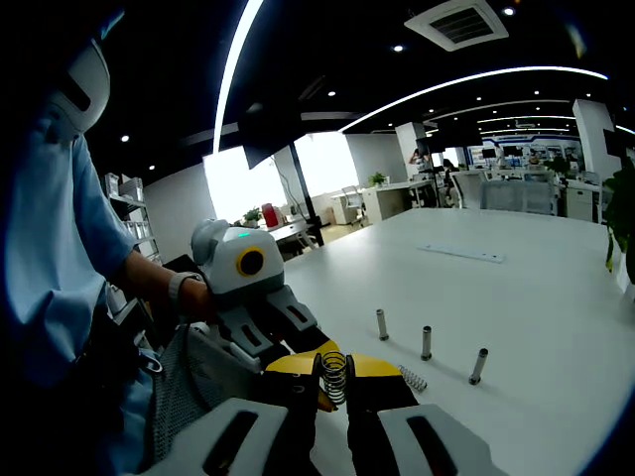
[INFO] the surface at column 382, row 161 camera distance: 5.5 meters
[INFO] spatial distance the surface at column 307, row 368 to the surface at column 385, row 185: 4.4 meters
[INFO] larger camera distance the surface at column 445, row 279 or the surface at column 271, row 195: the surface at column 271, row 195
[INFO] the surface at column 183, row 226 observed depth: 3.6 meters
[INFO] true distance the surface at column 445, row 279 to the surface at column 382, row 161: 5.9 meters
